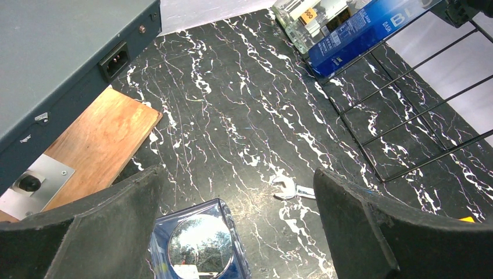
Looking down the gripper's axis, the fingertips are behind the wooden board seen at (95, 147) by 19.5 cm.
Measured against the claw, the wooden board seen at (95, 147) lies left.
